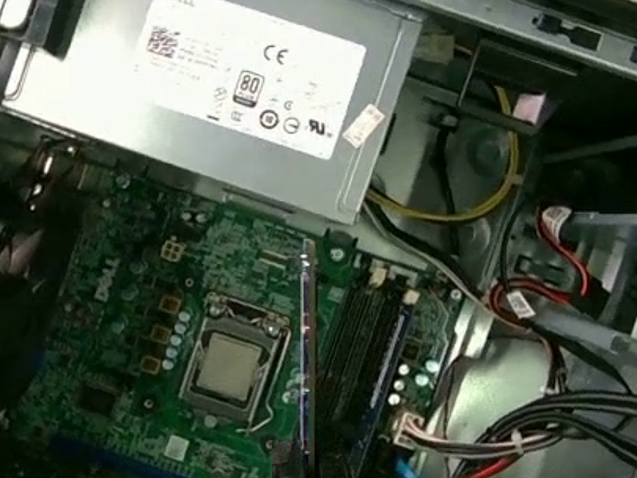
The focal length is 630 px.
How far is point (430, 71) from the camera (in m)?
0.353
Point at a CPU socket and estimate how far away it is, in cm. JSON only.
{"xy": [235, 364], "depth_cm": 35.7}
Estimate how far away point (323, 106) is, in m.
0.221
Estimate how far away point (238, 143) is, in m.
0.221
